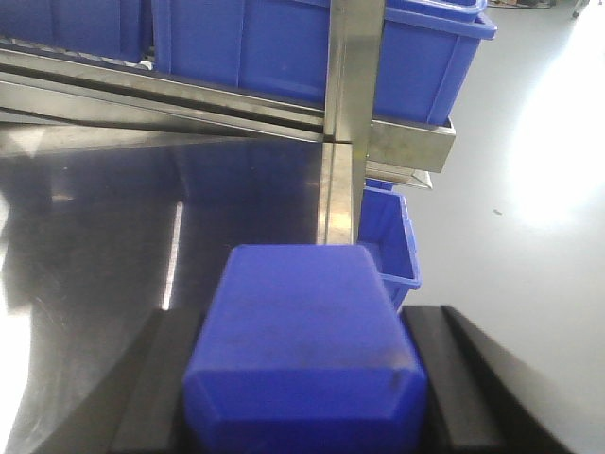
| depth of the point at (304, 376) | 3 in |
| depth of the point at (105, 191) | 21 in |
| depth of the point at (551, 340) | 52 in |
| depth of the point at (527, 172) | 81 in |
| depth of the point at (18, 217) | 19 in |
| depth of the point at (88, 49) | 29 in |
